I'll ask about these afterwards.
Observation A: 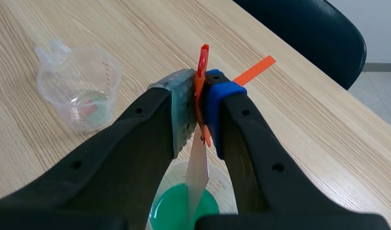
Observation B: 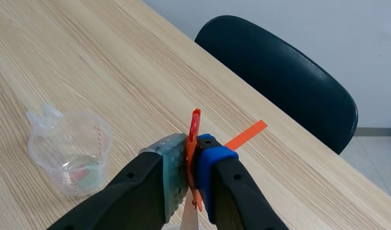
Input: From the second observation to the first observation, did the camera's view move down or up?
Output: Down.
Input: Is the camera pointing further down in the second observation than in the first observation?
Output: No.
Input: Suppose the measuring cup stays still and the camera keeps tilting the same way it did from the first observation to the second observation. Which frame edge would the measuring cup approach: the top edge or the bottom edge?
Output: The bottom edge.
